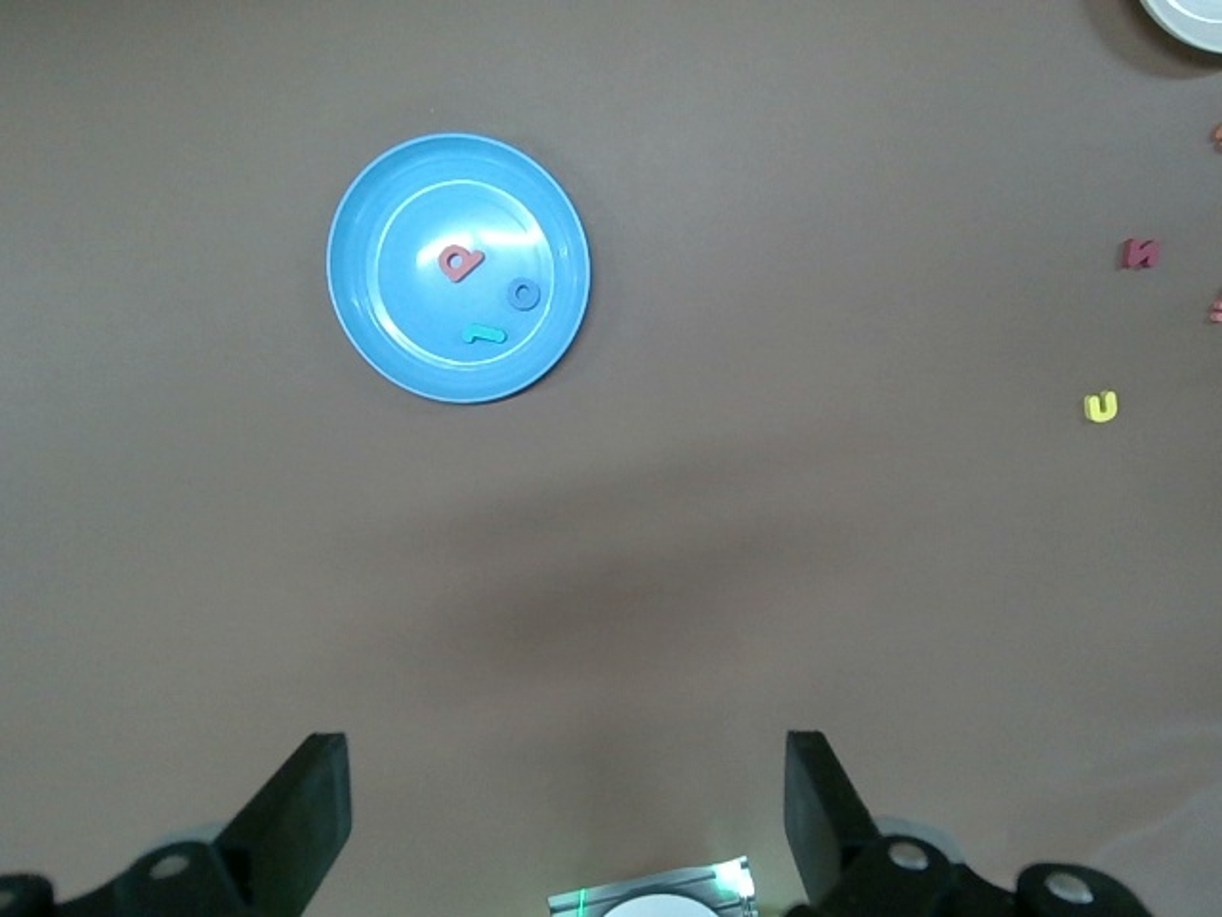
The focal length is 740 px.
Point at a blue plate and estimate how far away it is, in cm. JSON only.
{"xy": [455, 249], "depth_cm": 57.2}
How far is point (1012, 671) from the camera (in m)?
0.671
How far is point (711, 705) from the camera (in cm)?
66.4
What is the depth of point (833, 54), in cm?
56.1
